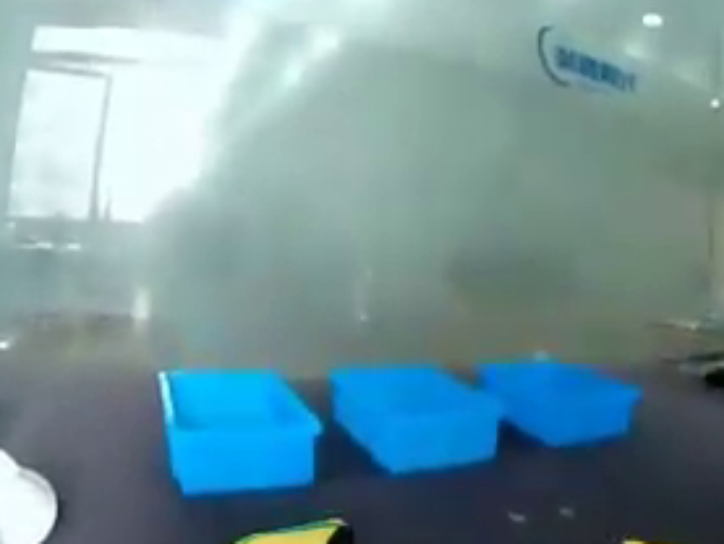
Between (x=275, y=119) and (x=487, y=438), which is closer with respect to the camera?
(x=487, y=438)

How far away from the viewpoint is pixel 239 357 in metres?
0.71

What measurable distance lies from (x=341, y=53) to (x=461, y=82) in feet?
0.63

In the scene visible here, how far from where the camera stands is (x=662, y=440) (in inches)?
20.82

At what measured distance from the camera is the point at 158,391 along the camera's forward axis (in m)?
0.64

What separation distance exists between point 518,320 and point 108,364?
0.63 meters

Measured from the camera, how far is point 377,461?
47.7cm

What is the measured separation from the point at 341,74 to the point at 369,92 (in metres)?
0.05

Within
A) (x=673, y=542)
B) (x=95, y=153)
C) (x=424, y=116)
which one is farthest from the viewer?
(x=424, y=116)

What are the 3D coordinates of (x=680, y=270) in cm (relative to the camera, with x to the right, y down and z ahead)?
(66.0, -0.9, 101.5)

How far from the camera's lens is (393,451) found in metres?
0.45

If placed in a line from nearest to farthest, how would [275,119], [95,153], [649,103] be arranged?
[95,153] → [275,119] → [649,103]

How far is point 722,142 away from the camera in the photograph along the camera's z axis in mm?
1037

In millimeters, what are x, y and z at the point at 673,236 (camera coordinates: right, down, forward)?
(628, -80, 996)

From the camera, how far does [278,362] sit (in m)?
0.73

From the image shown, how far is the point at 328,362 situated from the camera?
759 millimetres

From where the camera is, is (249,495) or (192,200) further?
(192,200)

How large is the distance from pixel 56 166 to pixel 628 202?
94.2 centimetres

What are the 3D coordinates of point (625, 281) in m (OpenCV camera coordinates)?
(0.495, 0.014, 0.957)

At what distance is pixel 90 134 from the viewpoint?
614 millimetres

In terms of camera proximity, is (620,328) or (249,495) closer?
(249,495)

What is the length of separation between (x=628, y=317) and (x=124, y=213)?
88.6 cm

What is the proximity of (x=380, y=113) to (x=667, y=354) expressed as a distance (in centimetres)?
78.3
